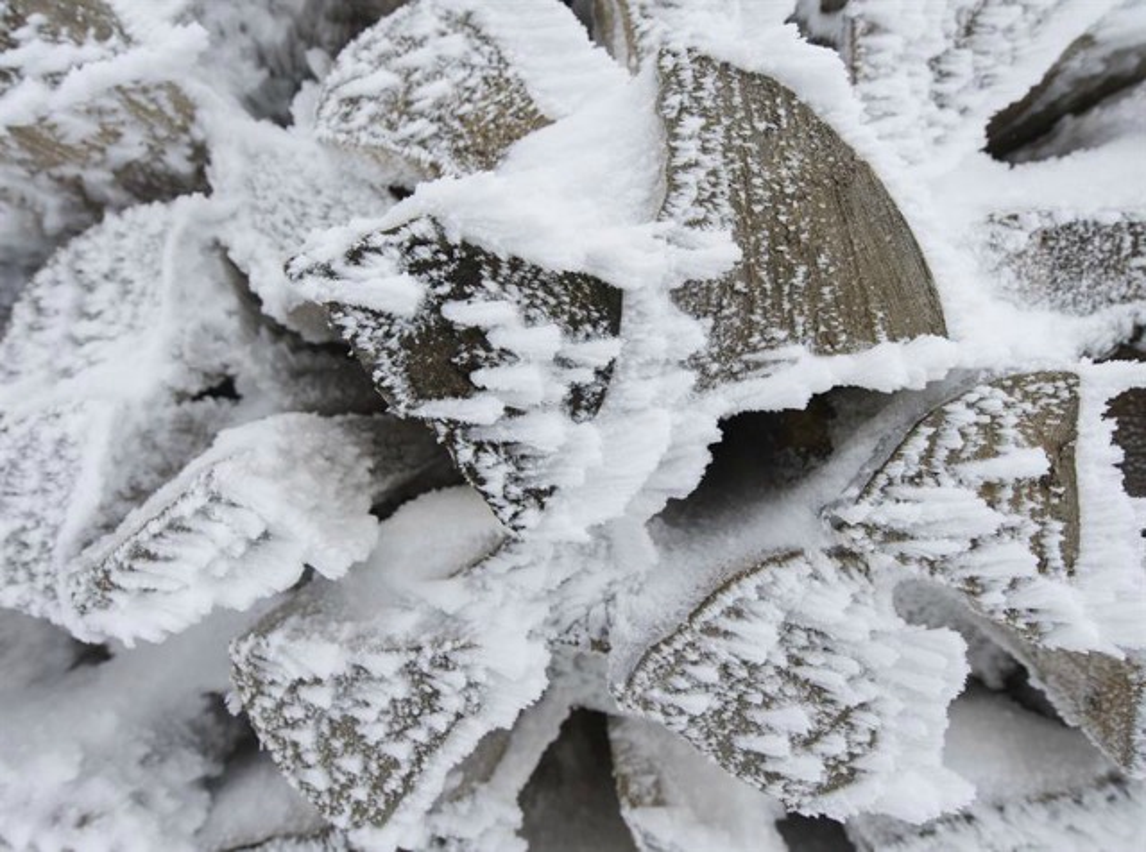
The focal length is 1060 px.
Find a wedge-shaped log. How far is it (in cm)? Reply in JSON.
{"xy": [248, 521], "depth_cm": 41.1}
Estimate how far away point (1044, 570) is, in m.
0.417
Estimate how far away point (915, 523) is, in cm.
41.2
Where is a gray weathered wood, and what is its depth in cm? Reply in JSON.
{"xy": [801, 684], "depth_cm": 43.5}
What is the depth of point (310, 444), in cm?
45.6
